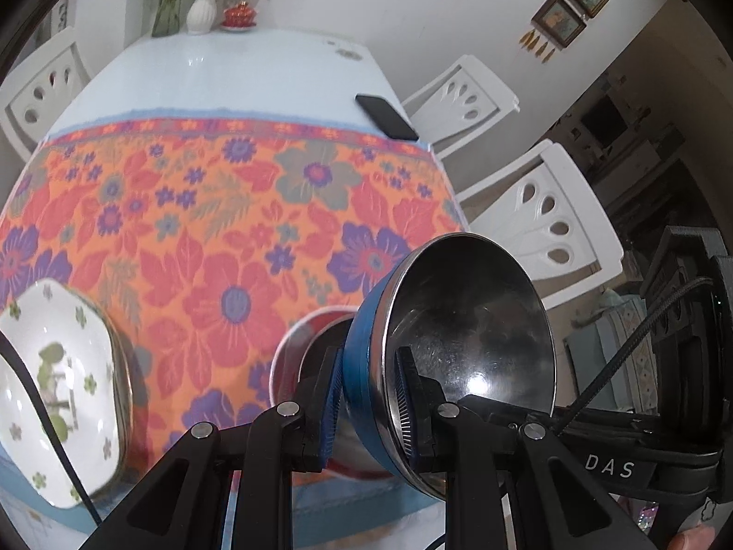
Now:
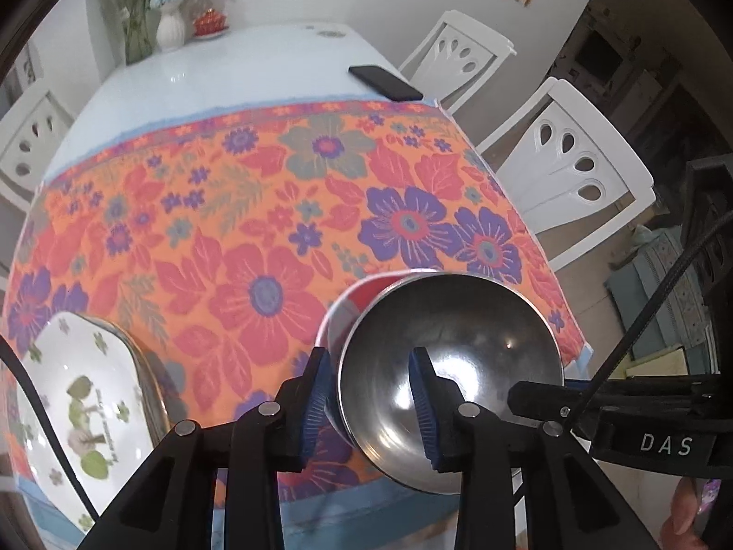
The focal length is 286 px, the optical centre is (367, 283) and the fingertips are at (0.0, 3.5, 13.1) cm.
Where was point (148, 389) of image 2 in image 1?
[119, 369]
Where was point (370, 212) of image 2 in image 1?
[342, 245]
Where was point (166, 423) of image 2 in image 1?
[130, 403]
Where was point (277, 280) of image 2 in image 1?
[248, 292]
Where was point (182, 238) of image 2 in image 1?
[169, 233]
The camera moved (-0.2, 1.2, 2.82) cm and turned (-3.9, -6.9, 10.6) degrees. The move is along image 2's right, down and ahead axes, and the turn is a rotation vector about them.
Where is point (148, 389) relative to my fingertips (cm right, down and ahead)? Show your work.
Match in image 1: (119, 369)
Lens distortion: too large to triangulate
Estimated depth ≈ 14.4 cm
Right of the camera ≈ -15.1 cm
Down from the camera ≈ 7.3 cm
From the fingertips = (right, down, depth) - fingertips = (-15.1, 7.3, 14.4) - (0.0, 3.5, 13.1) = (-15.1, 3.8, 1.3) cm
Between the fingers? no
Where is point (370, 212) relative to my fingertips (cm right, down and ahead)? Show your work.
Match in image 1: (342, 245)
Lens distortion: too large to triangulate
Estimated depth ≈ 29.5 cm
Right of the camera = (x - centre x) · depth / focal length = (370 - 367) · 29.5 / 286 = 0.3 cm
Down from the camera = (y - centre y) · depth / focal length = (212 - 283) · 29.5 / 286 = -7.3 cm
From the fingertips = (right, down, depth) - fingertips = (0.3, -7.3, 29.5) - (0.0, 3.5, 13.1) = (0.3, -10.8, 16.4) cm
Between the fingers? no
